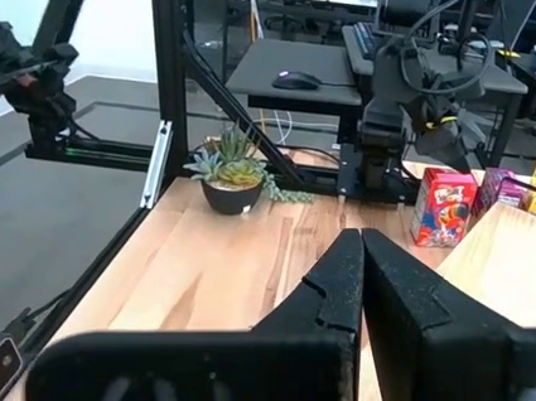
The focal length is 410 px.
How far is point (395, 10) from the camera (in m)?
0.528
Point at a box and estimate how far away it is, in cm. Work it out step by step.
Position in the image: (445, 199)
Edge pixels: (417, 203), (468, 215)
Size in pixels = sqrt((468 - 417)**2 + (215 - 203)**2) = 52 px
True size ~ 8.2 cm
Depth = focal length * true size / size in pixels = 410 * 8.2 / 52 = 64.7 cm
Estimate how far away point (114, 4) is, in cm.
342.3
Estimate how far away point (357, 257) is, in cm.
8.5
